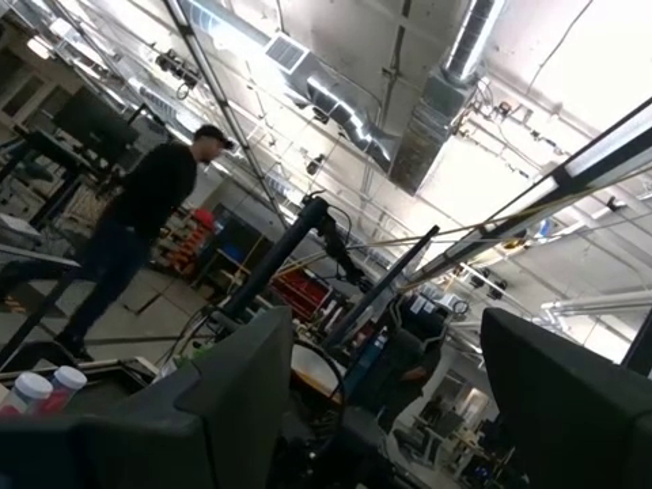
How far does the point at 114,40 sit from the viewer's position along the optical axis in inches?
174.66

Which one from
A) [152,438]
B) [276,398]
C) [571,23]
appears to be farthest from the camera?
[571,23]

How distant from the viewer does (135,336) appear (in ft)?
10.241

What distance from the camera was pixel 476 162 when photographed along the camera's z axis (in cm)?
316.2

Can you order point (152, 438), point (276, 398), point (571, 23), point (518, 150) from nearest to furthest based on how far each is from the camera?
point (152, 438) → point (276, 398) → point (571, 23) → point (518, 150)

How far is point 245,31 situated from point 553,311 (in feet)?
11.290

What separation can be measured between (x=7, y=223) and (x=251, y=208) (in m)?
2.037

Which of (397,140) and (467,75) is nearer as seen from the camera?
(467,75)

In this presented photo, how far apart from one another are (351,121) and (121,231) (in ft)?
5.744

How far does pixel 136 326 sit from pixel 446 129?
2.585 metres

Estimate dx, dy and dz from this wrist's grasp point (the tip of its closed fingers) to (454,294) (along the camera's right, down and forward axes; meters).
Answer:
(1.265, 0.474, 4.205)

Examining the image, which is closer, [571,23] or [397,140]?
[571,23]

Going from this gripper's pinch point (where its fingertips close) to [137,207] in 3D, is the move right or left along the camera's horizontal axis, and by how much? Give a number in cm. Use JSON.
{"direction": "left", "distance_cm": 98.9}

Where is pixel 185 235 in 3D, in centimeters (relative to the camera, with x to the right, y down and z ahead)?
(-137.4, -8.5, 439.7)

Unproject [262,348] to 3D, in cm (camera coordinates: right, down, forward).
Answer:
(-1.2, 1.9, 8.2)

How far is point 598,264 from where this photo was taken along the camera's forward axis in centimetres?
328.6

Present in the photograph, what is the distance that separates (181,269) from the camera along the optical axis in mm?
4370

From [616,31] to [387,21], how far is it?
124.6cm

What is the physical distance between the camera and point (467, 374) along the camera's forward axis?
12.383 feet

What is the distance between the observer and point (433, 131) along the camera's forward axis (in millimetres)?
2711

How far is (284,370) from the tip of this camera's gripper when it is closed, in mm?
29

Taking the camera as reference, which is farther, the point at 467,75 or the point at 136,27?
the point at 136,27

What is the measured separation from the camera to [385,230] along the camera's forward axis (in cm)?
481.9

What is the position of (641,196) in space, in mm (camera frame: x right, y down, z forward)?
(1855, -283, 2469)

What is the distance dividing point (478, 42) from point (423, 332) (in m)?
1.734

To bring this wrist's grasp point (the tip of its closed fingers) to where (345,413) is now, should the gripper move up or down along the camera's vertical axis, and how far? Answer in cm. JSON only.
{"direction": "down", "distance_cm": 18.1}

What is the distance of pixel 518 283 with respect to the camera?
4.207 meters
